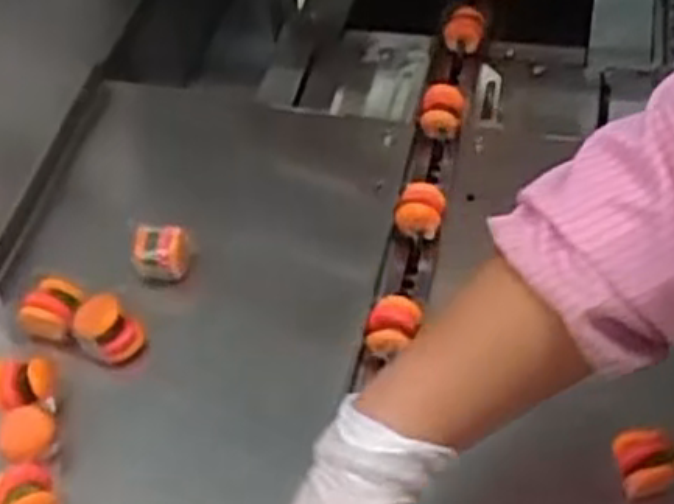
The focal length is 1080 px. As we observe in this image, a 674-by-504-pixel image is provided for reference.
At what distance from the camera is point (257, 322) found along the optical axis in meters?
1.042

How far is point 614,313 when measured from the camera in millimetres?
458

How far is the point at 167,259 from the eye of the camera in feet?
2.205

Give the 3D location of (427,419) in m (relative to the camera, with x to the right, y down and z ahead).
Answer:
(0.040, 0.074, 0.475)

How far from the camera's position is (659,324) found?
47.3cm

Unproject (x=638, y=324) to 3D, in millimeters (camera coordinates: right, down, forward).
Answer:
(133, 32, 467)

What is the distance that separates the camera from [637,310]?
46.0 cm

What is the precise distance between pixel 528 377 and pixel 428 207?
0.857 feet

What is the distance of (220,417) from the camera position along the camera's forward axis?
0.648m

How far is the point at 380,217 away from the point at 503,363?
550mm

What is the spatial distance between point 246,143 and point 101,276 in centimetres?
20.4

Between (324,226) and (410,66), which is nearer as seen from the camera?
(410,66)

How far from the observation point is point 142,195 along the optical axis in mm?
947

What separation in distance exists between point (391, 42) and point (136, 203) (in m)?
0.263

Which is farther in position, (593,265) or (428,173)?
(428,173)

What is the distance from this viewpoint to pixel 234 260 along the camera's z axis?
3.302ft

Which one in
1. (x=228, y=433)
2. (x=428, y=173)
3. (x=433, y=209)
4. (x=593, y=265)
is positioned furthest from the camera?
(x=428, y=173)

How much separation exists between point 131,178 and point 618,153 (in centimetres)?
54.2

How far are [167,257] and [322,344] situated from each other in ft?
1.392

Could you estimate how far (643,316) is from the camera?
46.5 centimetres

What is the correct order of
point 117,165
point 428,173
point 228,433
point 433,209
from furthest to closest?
1. point 117,165
2. point 428,173
3. point 433,209
4. point 228,433

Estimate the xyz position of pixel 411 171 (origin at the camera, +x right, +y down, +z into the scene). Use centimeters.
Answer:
(5.5, -5.9, 79.2)

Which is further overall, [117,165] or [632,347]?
[117,165]
